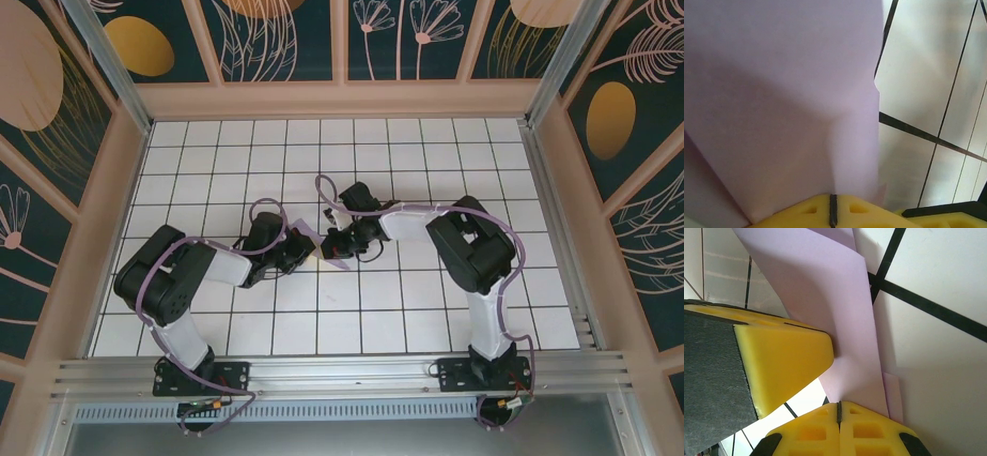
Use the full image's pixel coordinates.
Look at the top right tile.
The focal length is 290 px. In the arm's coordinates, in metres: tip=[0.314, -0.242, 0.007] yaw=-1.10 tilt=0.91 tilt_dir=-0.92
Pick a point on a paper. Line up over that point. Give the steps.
Paper: pixel (743, 59)
Going straight down, the gripper lands at: (823, 203)
Error right in the picture ≈ -0.025 m
Error up in the picture ≈ 0.052 m
Picture right, in the arm's axes = (cos(yaw), sin(yaw)) = (cos(-1.10), sin(-1.10)) = (0.454, -0.891)
Picture up, in the arm's axes = (-sin(yaw), cos(yaw)) = (0.891, 0.454)
Move = error right × picture right + error up × picture up = -0.025 × (0.454, -0.891) + 0.052 × (0.891, 0.454) = (0.035, 0.046) m
Target = tip + move = (0.314, -0.242) + (0.035, 0.046) = (0.349, -0.196) m
Distance to move = √(0.035² + 0.046²) = 0.058 m
Already lined up (within 0.02 m)? 0.058 ≥ 0.02, so no
